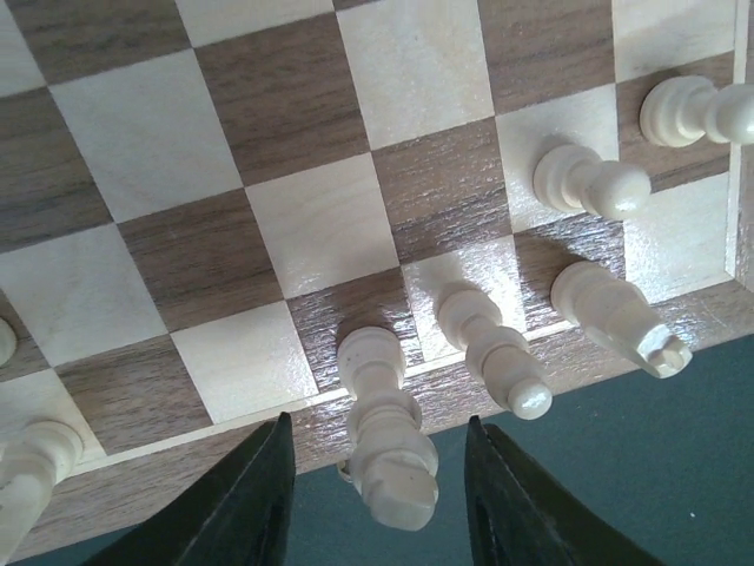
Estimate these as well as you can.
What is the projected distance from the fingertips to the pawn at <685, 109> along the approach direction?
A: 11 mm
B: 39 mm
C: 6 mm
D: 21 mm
B
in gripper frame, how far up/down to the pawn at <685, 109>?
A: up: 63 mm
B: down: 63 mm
A
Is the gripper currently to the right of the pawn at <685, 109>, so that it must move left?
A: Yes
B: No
B
